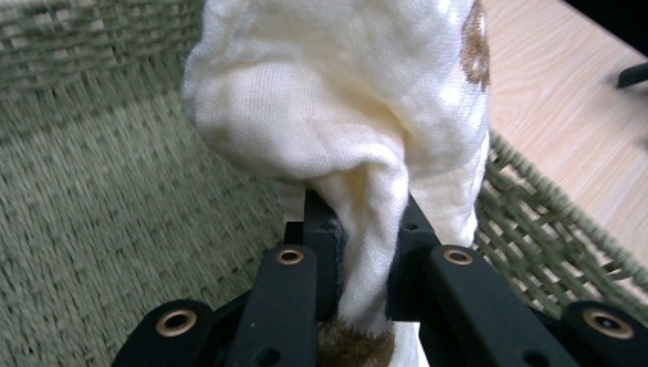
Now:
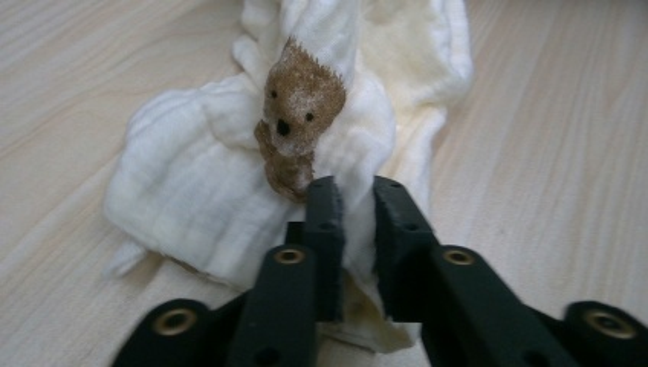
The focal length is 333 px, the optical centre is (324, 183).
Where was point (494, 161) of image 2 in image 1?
[626, 193]
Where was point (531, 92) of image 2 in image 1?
[647, 173]
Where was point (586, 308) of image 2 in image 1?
on the gripper
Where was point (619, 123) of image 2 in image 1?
out of view
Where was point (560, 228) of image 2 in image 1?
out of view
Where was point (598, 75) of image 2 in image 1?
out of view
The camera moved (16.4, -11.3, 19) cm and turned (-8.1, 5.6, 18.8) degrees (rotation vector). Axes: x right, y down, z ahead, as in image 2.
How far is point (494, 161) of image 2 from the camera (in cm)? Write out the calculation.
In image 1: (626, 193)
Lens distortion: small
With the camera's turn undone = (626, 193) rotated by (8.1, -5.6, -18.8) degrees = (559, 60)
Shift in y = 60 - 161 = -101 px
Pixels from centre = 60 - 183 = -123 px
Depth = (focal length · move down - pixels from centre · move ahead) / shift = (333 · (-11.3) - (-123) · 19) / (-101) = (-3762.9 - (-2337)) / (-101) = -1425.9 / (-101) = 14.1 cm
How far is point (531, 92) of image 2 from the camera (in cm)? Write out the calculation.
In image 1: (647, 173)
Lens distortion: small
With the camera's turn undone = (647, 173) rotated by (8.1, -5.6, -18.8) degrees = (573, 35)
Shift in y = 35 - 92 = -57 px
Pixels from centre = 35 - 183 = -148 px
Depth = (focal length · move down - pixels from centre · move ahead) / shift = (333 · (-11.3) - (-148) · 19) / (-57) = (-3762.9 - (-2812)) / (-57) = -950.9 / (-57) = 16.7 cm
